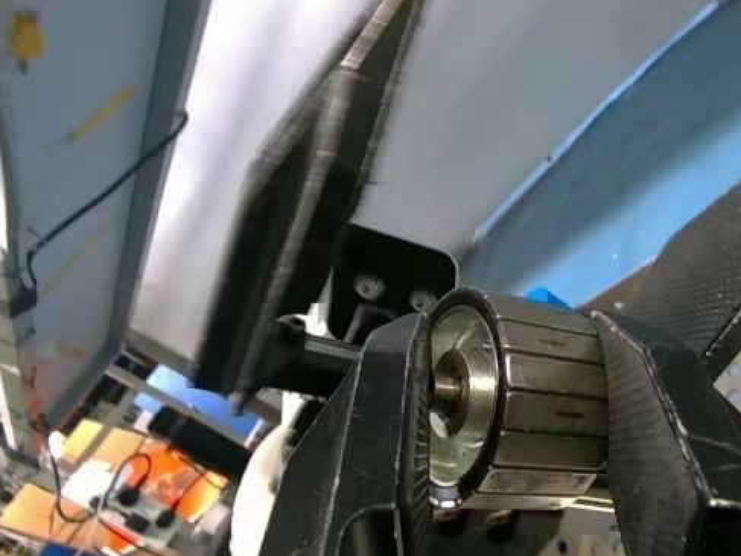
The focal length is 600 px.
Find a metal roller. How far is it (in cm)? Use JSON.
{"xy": [519, 422], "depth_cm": 8.5}
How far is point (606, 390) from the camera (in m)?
0.090
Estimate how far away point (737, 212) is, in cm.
10.4
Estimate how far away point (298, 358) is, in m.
0.122
